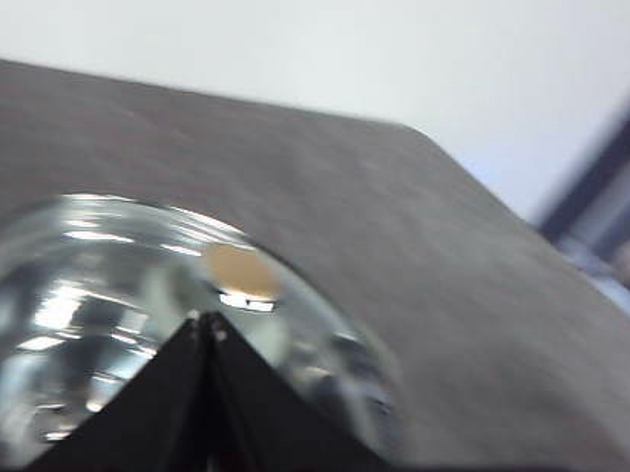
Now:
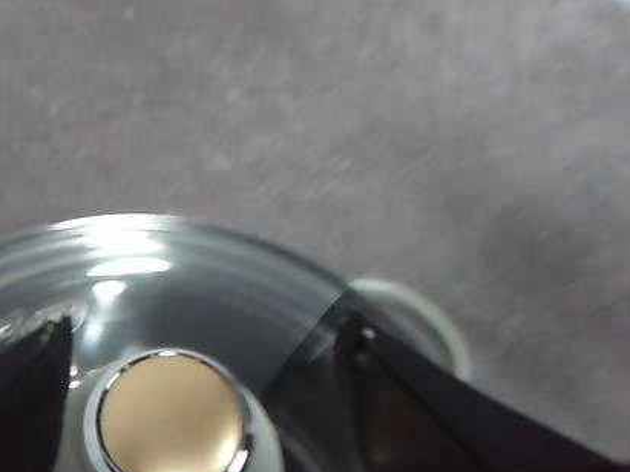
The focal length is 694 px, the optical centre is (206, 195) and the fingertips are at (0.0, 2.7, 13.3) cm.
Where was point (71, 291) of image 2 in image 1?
[147, 251]
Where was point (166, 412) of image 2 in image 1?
[239, 270]
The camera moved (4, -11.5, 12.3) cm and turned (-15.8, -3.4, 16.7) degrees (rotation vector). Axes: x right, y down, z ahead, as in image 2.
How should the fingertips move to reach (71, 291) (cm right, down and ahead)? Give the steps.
In image 1: (147, 251)
Lens distortion: small
Without the rotation = (147, 251) rotated by (15.8, 3.4, -16.7) degrees = (178, 69)
Parallax in y = 69 - 291 = -222 px
Pixels from centre = 69 - 195 = -126 px
Depth = (focal length × move down - pixels from centre × move ahead) / parallax = (694 × (-11.5) - (-126) × 12.3) / (-222) = (-7981 - (-1549.8)) / (-222) = -6431.2 / (-222) = 29.0 cm
Right of the camera = (x - centre x) × depth / focal length = (71 - 206) × 29.0 / 694 = -5.6 cm
Down from the camera = (y - centre y) × depth / focal length = (291 - 195) × 29.0 / 694 = 4.0 cm
From the fingertips = (right, down, depth) - fingertips = (-5.6, 4.0, 29.0) - (0.0, 2.7, 13.3) = (-5.6, 1.3, 15.7) cm
Would the fingertips close on that exact spot? no
